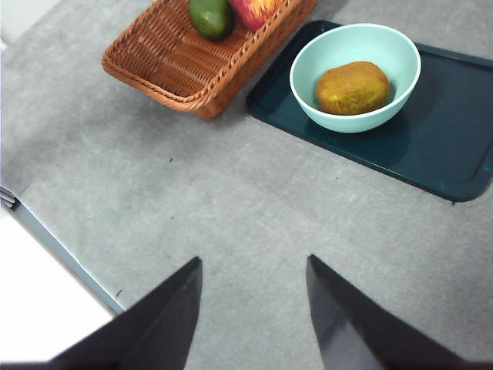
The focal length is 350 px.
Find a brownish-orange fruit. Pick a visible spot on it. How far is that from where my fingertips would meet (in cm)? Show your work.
Where the fingertips would meet: at (255, 267), depth ≈ 12.3 cm
Brownish-orange fruit: at (353, 87), depth ≈ 33.8 cm
Ahead = object depth − fingertip depth = 33.8 − 12.3 = 21.5 cm
Right of the fingertips ≈ 9.7 cm
Down from the fingertips ≈ -12.3 cm
Distance = √(ahead² + right² + down²) = √(21.5² + 9.7² + (-12.3)²) = 26.6 cm
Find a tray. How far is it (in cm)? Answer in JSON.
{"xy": [439, 146], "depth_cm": 33.3}
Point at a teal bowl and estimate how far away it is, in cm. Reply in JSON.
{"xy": [312, 90], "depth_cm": 37.3}
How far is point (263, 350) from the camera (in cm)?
29.5
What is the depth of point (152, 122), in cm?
45.9
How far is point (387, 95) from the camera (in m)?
0.349
